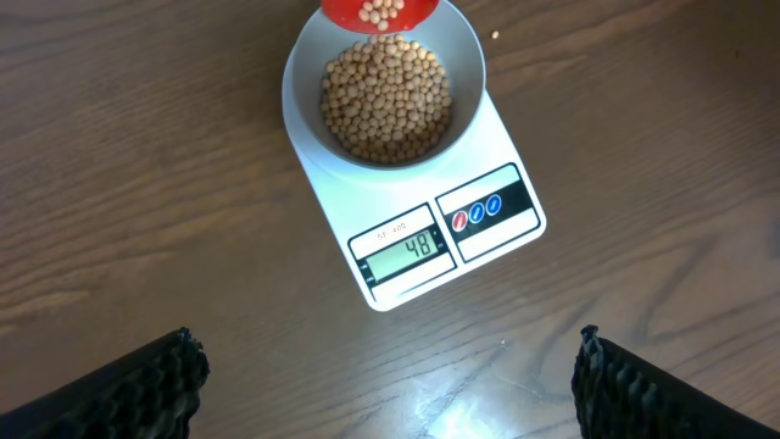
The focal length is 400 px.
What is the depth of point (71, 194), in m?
0.315
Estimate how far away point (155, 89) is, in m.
0.322
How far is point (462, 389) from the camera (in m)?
0.311
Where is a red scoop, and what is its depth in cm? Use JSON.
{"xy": [350, 23], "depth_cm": 21.6}
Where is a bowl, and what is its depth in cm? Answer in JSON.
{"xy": [445, 34], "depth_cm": 26.4}
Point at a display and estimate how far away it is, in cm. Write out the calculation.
Position in the image: (412, 250)
Edges: (370, 270), (433, 240)
Apparent size = sqrt((433 - 370)^2 + (270 - 240)^2) = 70 px
Physical size: about 5.2 cm
Distance from the camera = focal length * physical size / apparent size = 400 * 5.2 / 70 = 29.7 cm
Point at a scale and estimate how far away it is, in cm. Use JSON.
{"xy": [429, 217], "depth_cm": 29.9}
